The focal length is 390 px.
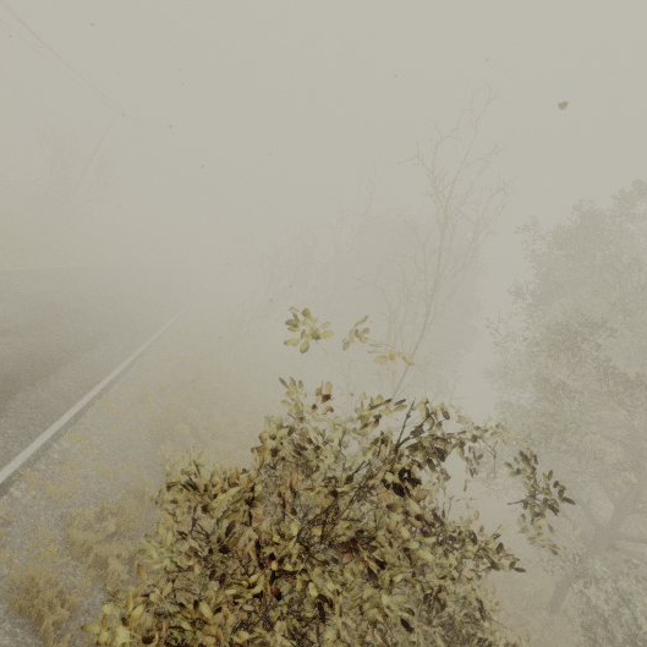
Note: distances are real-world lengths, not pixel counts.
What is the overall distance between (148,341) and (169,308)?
9.32 metres

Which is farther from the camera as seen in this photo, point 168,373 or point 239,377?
point 239,377

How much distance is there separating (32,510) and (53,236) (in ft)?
87.6

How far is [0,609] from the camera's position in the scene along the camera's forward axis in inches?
218

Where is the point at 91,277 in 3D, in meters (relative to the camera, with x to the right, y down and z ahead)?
(-14.75, -2.98, 23.96)

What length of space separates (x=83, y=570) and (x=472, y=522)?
6.35 metres

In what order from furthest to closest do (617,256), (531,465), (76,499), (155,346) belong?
(155,346) > (617,256) > (76,499) > (531,465)

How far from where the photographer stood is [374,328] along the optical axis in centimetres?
3044

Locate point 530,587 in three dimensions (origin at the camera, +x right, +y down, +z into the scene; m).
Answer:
(7.66, 9.82, 15.56)

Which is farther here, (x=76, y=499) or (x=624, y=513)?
(x=624, y=513)

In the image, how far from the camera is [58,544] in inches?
263

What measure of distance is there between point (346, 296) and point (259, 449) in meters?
28.4

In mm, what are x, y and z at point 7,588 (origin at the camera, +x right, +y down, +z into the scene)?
(-4453, 3715, 5512)

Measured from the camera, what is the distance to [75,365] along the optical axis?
12583mm

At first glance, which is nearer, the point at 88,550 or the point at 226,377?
the point at 88,550

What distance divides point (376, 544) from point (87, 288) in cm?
2275

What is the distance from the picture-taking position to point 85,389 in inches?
459

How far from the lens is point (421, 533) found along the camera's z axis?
4684 millimetres

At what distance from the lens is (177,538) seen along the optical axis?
3.50m

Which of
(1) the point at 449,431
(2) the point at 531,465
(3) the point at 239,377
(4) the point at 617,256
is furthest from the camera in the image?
(1) the point at 449,431

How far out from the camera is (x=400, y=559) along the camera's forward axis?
364 cm

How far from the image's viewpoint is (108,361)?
1426 cm
